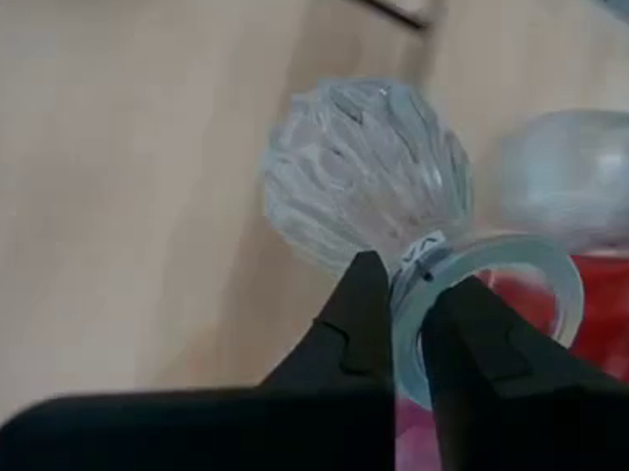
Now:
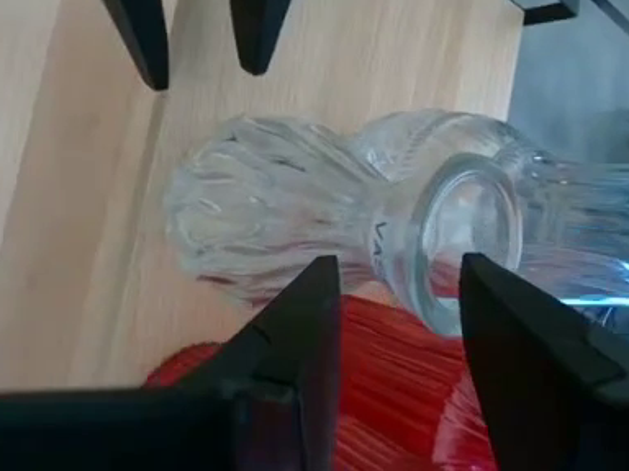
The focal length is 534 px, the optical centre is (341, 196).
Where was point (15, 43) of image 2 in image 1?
[270, 67]
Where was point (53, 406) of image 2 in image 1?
on the gripper
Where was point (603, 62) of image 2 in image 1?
out of view
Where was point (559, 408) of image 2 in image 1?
on the gripper
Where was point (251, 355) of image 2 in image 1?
on the gripper
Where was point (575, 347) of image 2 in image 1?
on the gripper
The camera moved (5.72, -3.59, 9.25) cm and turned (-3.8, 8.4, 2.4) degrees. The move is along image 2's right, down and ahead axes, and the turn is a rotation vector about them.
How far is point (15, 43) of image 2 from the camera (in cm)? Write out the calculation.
In image 1: (270, 67)
Lens distortion: small
Without the rotation = (270, 67) rotated by (3.8, -8.4, -2.4) degrees = (180, 29)
Shift in x = 180 - 15 = 165 px
Pixels from centre = 180 - 341 = -161 px
Depth = (focal length * move right - pixels from centre * move ahead) / shift = (534 * 5.72 - (-161) * 9.25) / 165 = (3054.48 - (-1489.25)) / 165 = 4543.73 / 165 = 27.5 cm
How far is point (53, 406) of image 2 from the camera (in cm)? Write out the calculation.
In image 1: it moves with the camera, so can't triangulate
Depth by eye: about 3.5 cm
